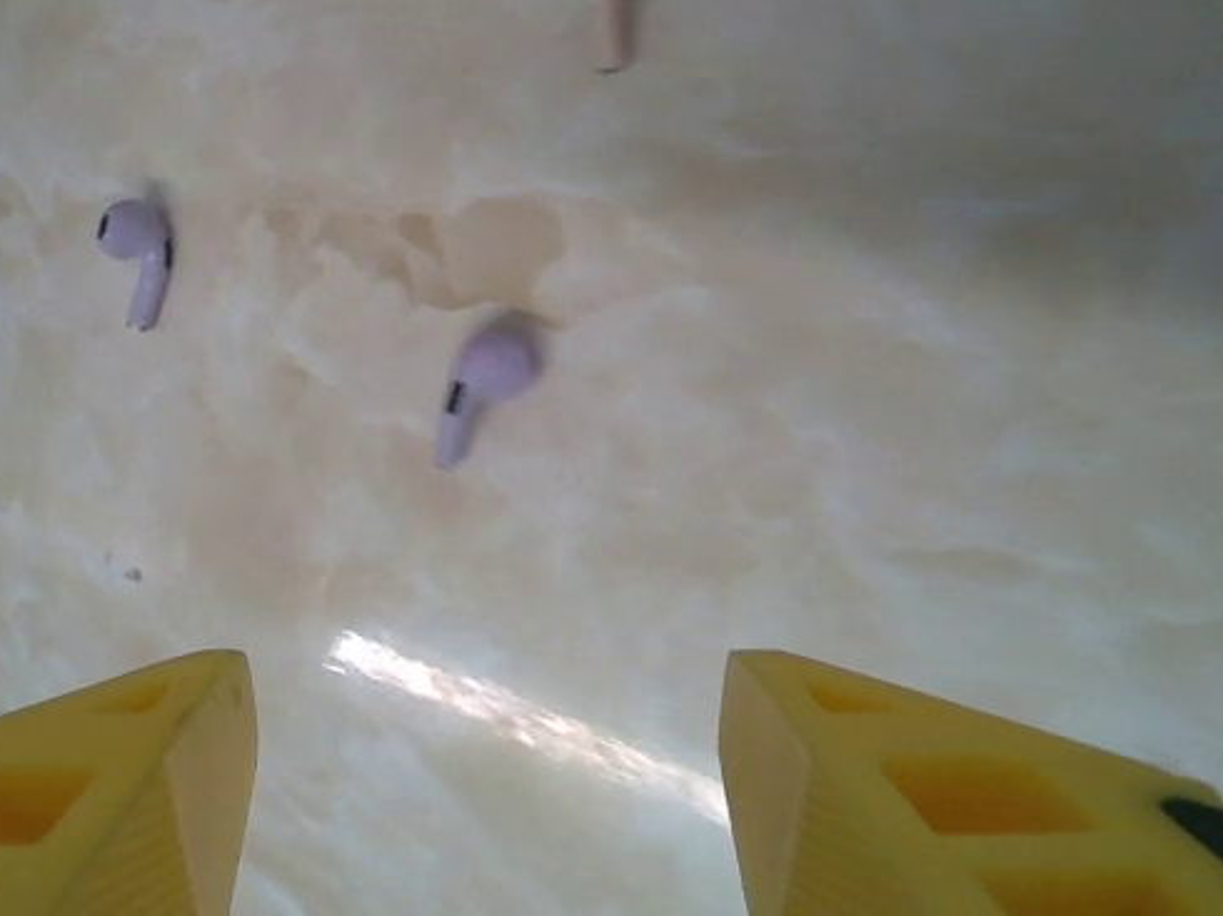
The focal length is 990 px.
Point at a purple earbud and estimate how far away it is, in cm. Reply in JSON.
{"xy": [495, 365], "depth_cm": 20.8}
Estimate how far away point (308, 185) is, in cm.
23.4
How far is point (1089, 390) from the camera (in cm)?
17.2
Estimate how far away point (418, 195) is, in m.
0.223
